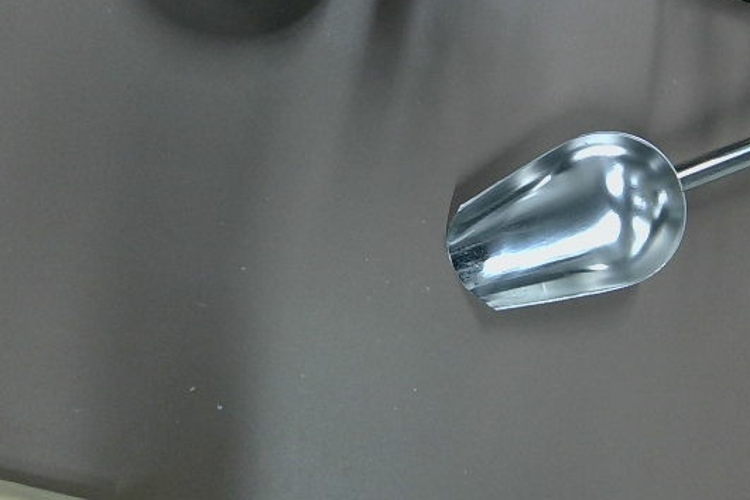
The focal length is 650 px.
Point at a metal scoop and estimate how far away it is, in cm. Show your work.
Pixel: (568, 225)
Edges: (615, 133), (651, 276)
Span in the image = sqrt((651 - 615)^2 + (276 - 133)^2) = 147 px
True span ≈ 9.2 cm
Distance from the camera = focal length * true span / span in the image = 650 * 9.2 / 147 = 40.7 cm
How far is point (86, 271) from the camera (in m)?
0.382
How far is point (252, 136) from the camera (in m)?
0.405
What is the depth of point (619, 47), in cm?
45.5
